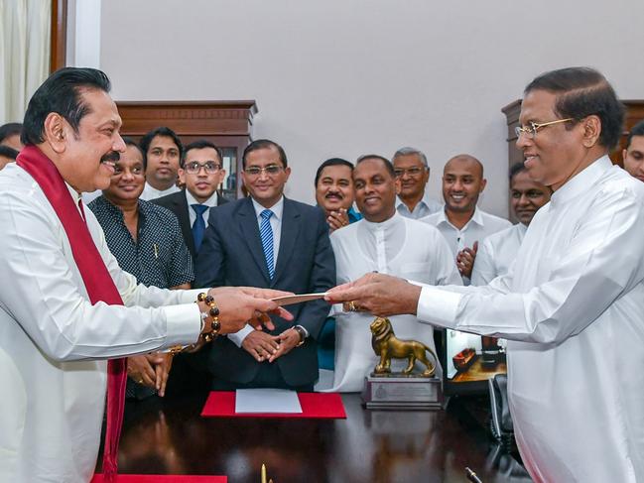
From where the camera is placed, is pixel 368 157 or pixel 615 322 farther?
pixel 368 157

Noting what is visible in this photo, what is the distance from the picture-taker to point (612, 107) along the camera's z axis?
1965 millimetres

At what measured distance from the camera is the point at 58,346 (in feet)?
5.15

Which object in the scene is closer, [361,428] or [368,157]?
[361,428]

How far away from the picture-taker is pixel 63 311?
1.58m

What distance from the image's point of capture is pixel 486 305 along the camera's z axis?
1932 mm

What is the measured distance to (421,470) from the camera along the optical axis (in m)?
2.00

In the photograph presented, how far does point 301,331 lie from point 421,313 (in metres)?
1.15

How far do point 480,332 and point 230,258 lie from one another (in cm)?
170

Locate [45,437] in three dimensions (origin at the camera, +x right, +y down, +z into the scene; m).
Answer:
(-0.63, 0.45, 1.61)

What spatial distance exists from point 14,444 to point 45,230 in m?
0.49

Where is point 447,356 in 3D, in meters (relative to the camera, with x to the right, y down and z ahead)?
(0.49, 0.45, 2.79)

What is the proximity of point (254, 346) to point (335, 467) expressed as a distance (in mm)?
1101

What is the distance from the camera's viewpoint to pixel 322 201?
14.6 feet

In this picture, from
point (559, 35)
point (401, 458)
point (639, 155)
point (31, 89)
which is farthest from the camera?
point (559, 35)

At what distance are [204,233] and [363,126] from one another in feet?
11.8

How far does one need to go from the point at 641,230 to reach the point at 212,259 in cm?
208

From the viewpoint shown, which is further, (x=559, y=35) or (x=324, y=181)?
(x=559, y=35)

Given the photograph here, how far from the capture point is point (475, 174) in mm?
4570

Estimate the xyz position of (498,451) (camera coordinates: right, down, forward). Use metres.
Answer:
(0.54, 0.65, 2.18)

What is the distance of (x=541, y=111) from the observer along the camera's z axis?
79.3 inches

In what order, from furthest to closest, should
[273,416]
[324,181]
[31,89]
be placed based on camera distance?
[31,89]
[324,181]
[273,416]

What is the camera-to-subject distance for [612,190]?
6.02 feet
